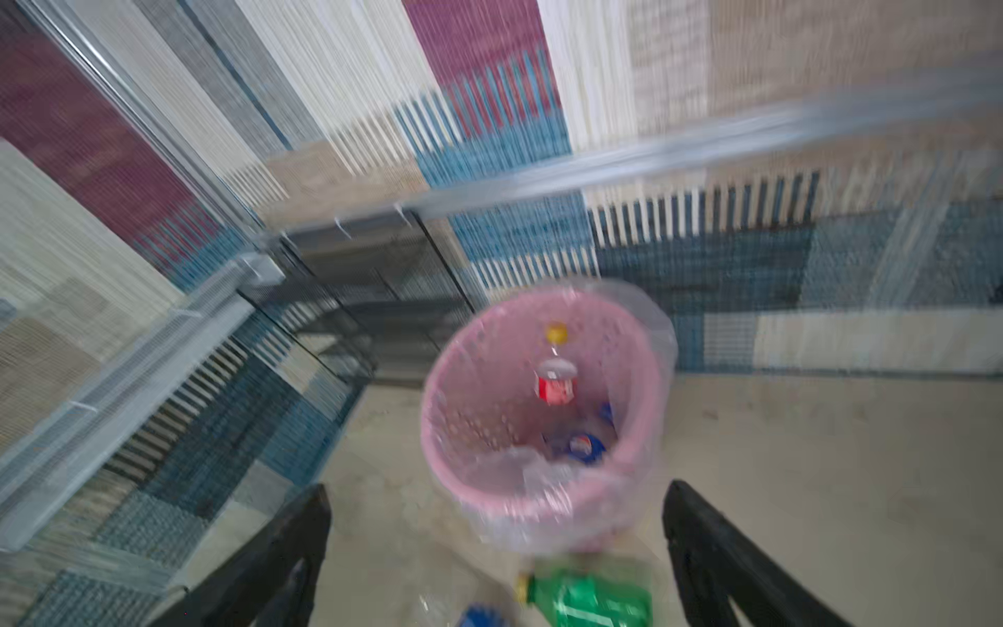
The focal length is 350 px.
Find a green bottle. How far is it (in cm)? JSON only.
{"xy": [580, 599], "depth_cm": 40.6}
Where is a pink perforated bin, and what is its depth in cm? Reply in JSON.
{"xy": [538, 506], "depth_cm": 28.9}
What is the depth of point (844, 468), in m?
0.442
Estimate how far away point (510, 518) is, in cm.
29.6
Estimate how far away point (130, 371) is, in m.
0.512
